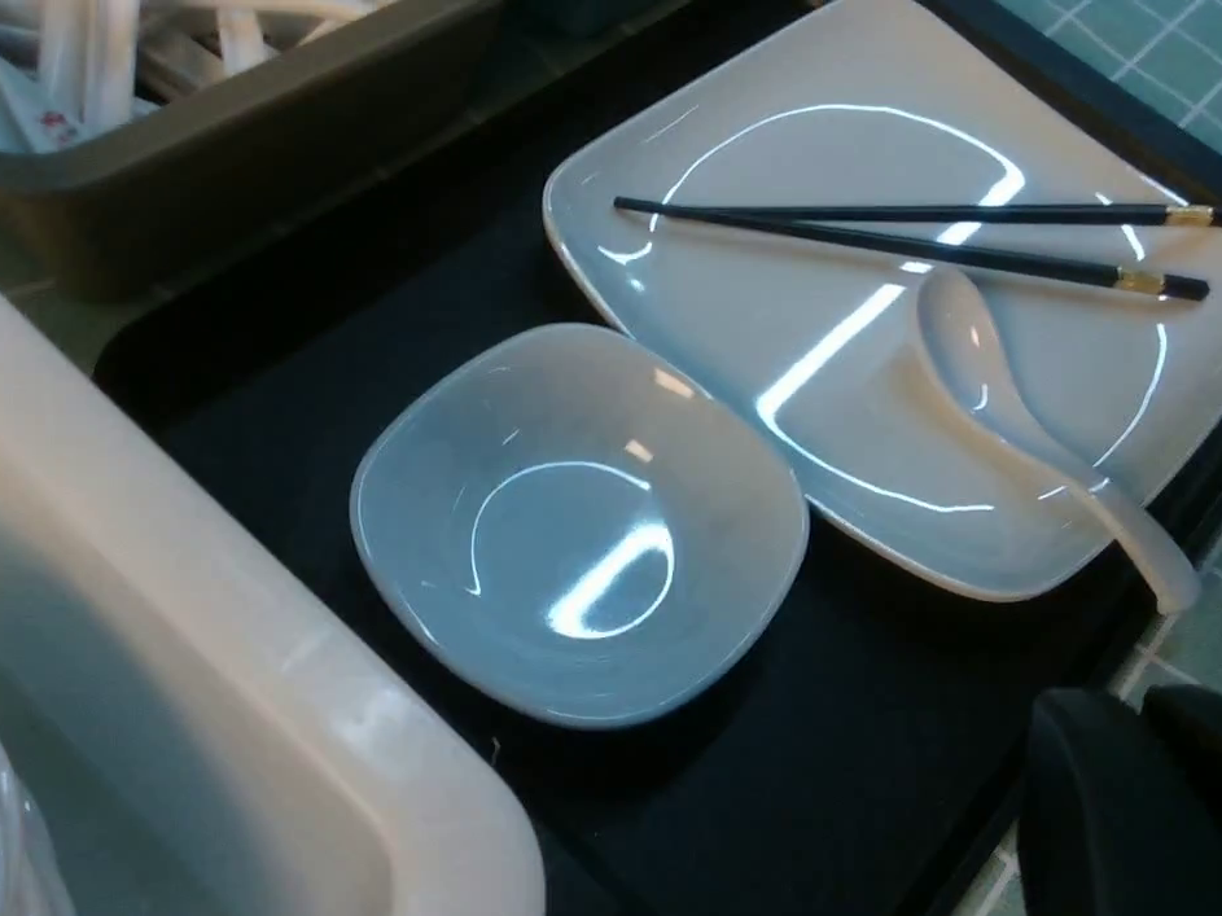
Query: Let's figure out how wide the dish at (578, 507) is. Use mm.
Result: It's about 126mm across.
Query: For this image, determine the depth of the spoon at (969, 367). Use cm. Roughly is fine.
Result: Around 43cm.
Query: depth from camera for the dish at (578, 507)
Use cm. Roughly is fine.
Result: Approximately 38cm.
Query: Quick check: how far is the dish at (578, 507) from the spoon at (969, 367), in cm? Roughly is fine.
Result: Roughly 15cm.
